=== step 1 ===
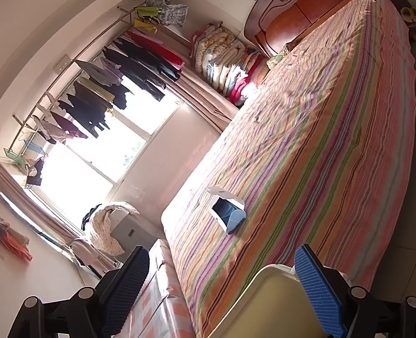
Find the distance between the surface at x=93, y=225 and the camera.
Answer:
1.98 m
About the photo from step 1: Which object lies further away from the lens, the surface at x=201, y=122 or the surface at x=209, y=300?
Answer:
The surface at x=201, y=122
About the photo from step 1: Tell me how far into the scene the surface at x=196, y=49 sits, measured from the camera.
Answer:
2.45 m
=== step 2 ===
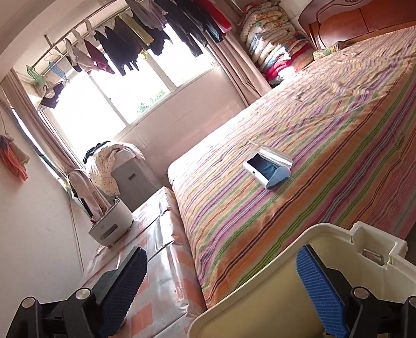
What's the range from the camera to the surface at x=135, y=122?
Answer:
2.63 m
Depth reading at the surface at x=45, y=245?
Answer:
0.90 m
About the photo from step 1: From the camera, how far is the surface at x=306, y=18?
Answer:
1.40 m
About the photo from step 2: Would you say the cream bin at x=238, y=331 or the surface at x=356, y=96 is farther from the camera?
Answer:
The surface at x=356, y=96
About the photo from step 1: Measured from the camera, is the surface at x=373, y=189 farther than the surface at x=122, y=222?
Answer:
No
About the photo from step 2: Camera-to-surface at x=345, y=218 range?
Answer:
0.31 m
